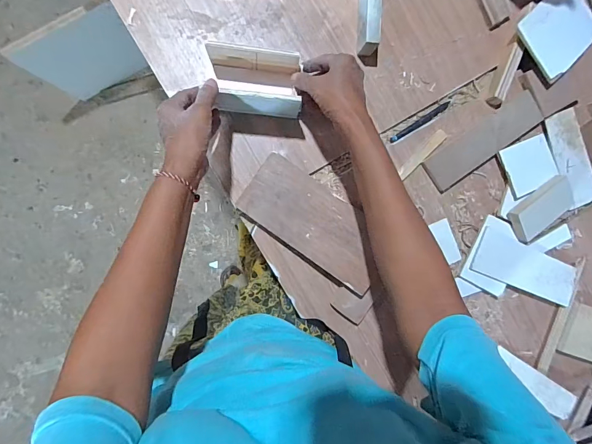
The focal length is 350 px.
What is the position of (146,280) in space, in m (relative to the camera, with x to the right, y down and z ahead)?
(-0.128, 0.050, 0.309)

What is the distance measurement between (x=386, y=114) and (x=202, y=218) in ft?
2.80

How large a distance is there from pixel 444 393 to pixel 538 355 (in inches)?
15.65

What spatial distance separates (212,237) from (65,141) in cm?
55.0

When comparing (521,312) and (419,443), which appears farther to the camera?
(521,312)

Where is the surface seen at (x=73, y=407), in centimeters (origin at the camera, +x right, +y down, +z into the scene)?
(-15.3, 12.8, 25.0)

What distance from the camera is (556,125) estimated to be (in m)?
0.52

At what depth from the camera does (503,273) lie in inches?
20.41

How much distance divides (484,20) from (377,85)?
7.38 inches

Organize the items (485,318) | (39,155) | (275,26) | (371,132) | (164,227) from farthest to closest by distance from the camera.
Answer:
(39,155) → (485,318) → (275,26) → (371,132) → (164,227)

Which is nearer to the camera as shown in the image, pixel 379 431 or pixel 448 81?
pixel 379 431

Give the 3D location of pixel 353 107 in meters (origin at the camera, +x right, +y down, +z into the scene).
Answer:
(0.061, -0.122, 0.374)

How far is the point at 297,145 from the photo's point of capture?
494 millimetres

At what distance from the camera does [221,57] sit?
17.34 inches

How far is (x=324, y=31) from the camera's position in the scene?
48.9 centimetres

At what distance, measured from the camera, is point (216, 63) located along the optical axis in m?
0.45

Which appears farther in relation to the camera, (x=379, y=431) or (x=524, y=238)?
(x=524, y=238)

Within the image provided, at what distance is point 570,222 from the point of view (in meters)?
0.54

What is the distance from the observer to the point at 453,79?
0.51 metres

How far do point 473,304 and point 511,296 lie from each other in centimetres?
6.2

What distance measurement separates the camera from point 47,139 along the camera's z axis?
1.16m

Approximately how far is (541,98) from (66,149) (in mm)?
1269

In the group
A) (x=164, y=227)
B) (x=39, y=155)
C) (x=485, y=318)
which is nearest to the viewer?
(x=164, y=227)
